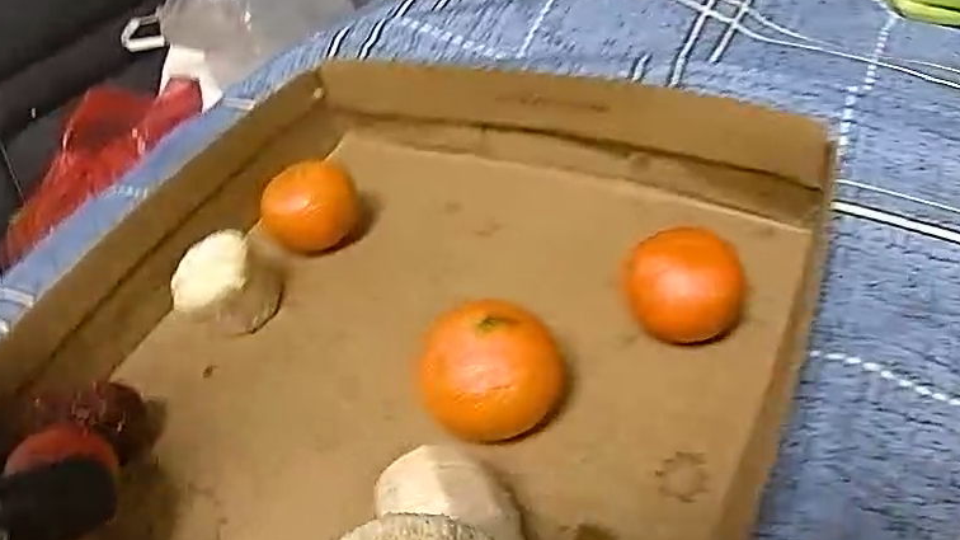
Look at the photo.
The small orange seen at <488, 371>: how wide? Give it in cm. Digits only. 3
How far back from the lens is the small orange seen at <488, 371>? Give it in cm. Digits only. 18
